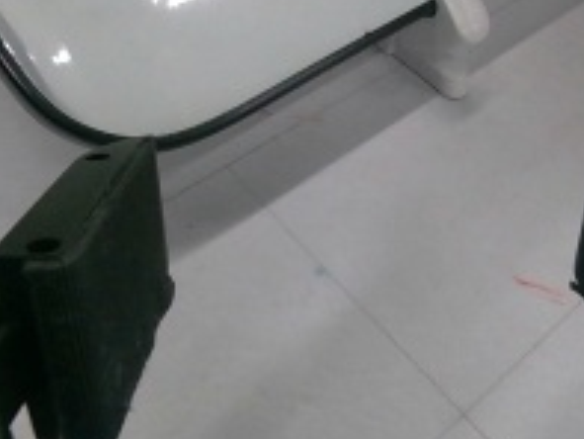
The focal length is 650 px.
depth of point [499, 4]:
9.1 inches
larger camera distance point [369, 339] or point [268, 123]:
point [268, 123]
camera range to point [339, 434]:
5.6 inches
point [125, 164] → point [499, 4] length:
7.1 inches
